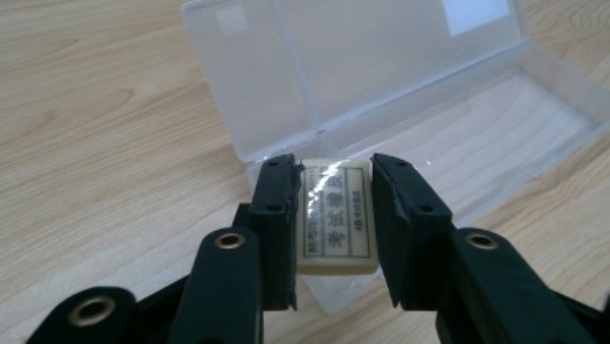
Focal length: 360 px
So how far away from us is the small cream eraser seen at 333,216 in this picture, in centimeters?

Roughly 9.9 centimeters.

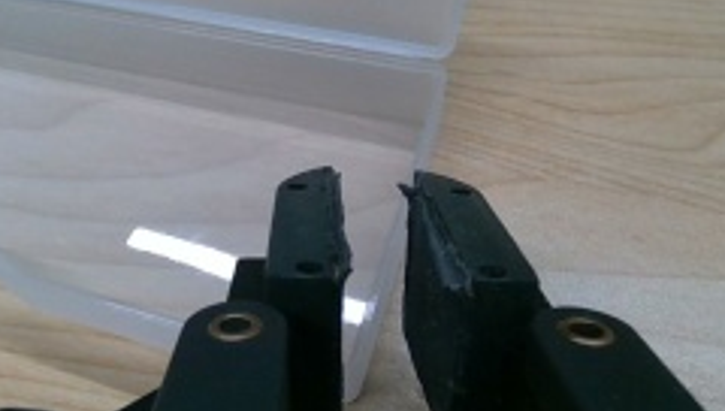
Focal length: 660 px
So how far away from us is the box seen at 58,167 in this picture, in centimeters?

Roughly 15.6 centimeters.

